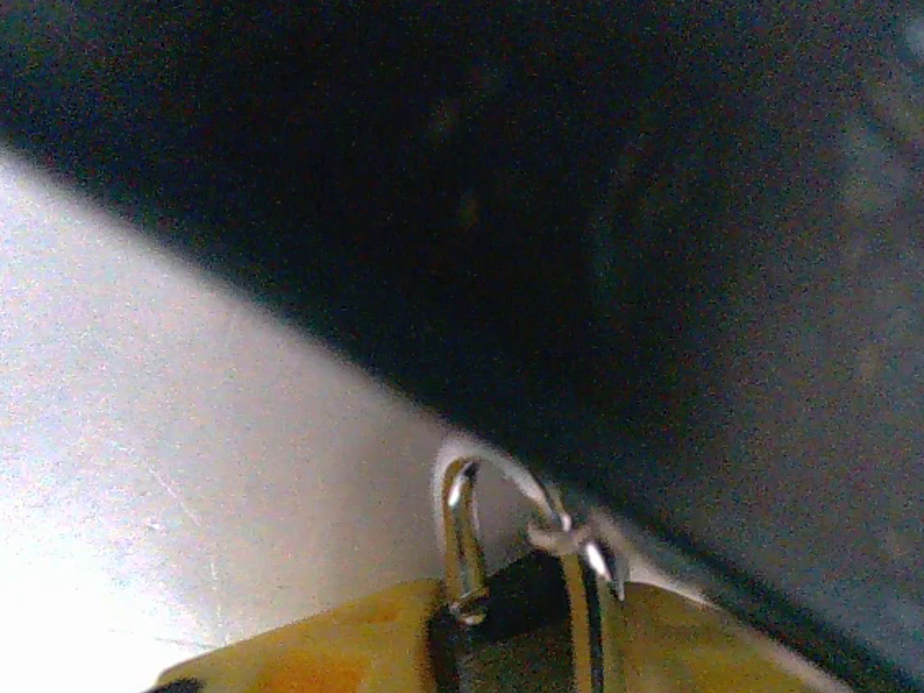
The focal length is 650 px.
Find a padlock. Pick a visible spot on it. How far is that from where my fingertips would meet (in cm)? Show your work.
Where the fingertips would meet: pixel (531, 615), depth ≈ 9.4 cm
Padlock: pixel (522, 637), depth ≈ 7.9 cm
Ahead = object depth − fingertip depth = 7.9 − 9.4 = -1.5 cm
Right of the fingertips ≈ -0.1 cm
Down from the fingertips ≈ -0.3 cm
Straight-line distance = √(ahead² + right² + down²) = √((-1.5)² + (-0.1)² + (-0.3)²) = 1.5 cm
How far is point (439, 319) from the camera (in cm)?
9.2
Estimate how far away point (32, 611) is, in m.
0.09
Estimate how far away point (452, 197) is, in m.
0.09
